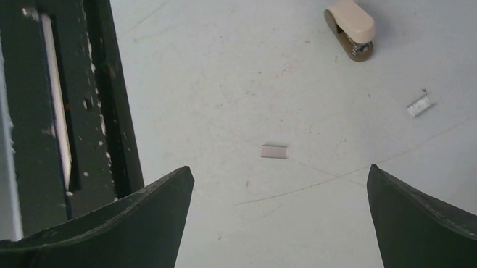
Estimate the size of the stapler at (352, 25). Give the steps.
Real size ~ 6.5 cm
Edge pixels: (337, 1), (371, 54)
Size in pixels = sqrt((371 - 337)**2 + (54 - 1)**2) = 63 px
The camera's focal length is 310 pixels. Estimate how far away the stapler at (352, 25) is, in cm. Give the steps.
Depth = focal length * real size / size in pixels = 310 * 6.5 / 63 = 32.0 cm
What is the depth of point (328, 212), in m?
0.315
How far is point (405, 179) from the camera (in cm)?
31.0
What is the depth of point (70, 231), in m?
0.077
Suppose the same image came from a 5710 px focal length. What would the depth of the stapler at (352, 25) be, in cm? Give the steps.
Depth = focal length * real size / size in pixels = 5710 * 6.5 / 63 = 589.1 cm
